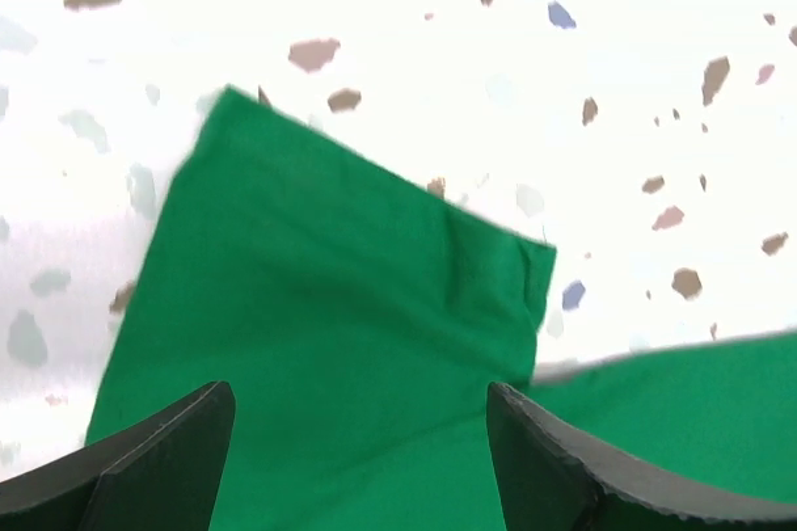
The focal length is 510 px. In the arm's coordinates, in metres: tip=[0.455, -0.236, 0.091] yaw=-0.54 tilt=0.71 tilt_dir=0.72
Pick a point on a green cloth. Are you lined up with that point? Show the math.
Green cloth: at (358, 310)
Where the gripper would land, going straight down: (321, 337)
Offset right in the image ≈ 0.017 m
Offset up in the image ≈ 0.011 m
Image right, in the arm's axes = (cos(yaw), sin(yaw)) = (cos(-0.54), sin(-0.54)) = (0.858, -0.514)
Image up, in the arm's axes = (-sin(yaw), cos(yaw)) = (0.514, 0.858)
Move = offset right × image right + offset up × image up = 0.017 × (0.858, -0.514) + 0.011 × (0.514, 0.858) = (0.020, 0.001) m
Target = tip + move = (0.455, -0.236) + (0.020, 0.001) = (0.475, -0.235) m
Distance to move = √(0.020² + 0.001²) = 0.02002 m
Lined up (within 0.02 m)? 0.02002 ≥ 0.02, so no
